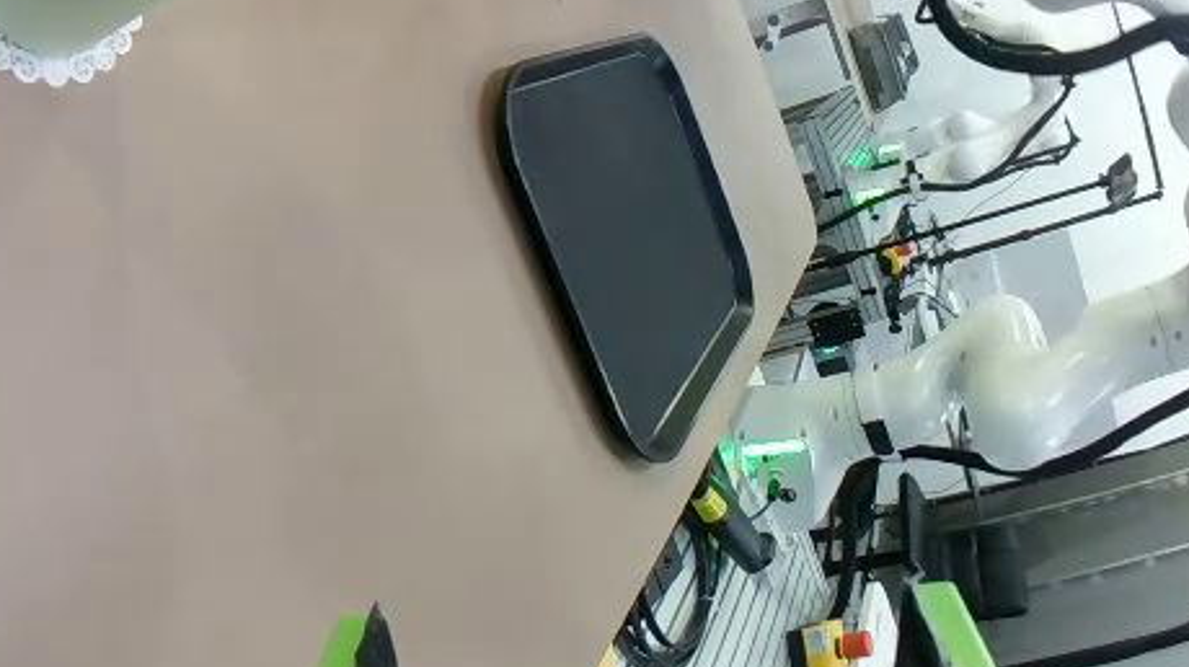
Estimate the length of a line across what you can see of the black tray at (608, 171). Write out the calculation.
True span ≈ 28.3 cm
Edges: (566, 52), (699, 405)
Span in pixels = √((699 − 566)² + (405 − 52)²) = 377 px
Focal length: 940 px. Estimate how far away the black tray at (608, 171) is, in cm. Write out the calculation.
Distance from the camera = focal length × true span / span in pixels = 940 × 28.3 / 377 = 70.6 cm
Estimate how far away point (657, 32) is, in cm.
95.4
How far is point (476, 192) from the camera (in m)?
0.504
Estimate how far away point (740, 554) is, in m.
0.950
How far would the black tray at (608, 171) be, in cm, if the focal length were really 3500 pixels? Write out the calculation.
Distance from the camera = focal length × true span / span in pixels = 3500 × 28.3 / 377 = 262.7 cm
